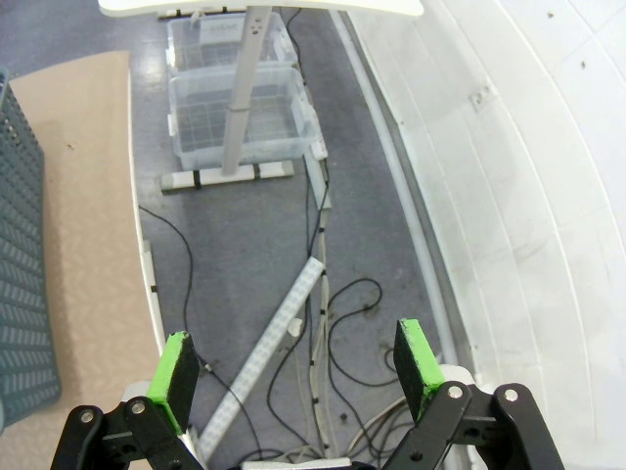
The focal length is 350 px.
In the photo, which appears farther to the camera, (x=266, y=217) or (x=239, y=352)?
(x=266, y=217)

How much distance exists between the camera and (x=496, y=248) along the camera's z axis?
1.101m

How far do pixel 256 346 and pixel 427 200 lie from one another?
0.888 m

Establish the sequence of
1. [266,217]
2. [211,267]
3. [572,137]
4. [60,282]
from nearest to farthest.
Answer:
[60,282] → [572,137] → [211,267] → [266,217]

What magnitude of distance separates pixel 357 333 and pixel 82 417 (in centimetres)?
122.9

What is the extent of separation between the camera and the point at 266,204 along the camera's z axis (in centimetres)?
130.1

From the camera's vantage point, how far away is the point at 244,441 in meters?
1.038

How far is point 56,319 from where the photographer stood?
10.71 inches

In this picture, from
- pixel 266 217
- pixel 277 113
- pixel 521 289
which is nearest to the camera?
pixel 521 289

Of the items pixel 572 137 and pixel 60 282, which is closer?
pixel 60 282

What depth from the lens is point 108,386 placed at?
270 millimetres

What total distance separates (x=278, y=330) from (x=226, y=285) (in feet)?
0.761

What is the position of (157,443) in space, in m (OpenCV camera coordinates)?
(-0.038, 0.049, 0.072)

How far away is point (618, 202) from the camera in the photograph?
0.642 metres

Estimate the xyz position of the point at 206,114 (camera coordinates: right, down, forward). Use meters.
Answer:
(-0.424, -0.518, 1.309)

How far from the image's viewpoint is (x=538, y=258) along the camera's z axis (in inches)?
36.69

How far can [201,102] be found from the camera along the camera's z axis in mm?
1314

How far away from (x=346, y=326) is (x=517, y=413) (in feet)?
3.940

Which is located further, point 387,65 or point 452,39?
point 387,65

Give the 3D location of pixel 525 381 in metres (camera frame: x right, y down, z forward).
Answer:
(0.735, 0.473, 1.015)

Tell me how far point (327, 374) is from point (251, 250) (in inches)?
20.02

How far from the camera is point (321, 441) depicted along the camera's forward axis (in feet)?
3.628

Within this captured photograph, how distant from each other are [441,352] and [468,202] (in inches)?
23.72
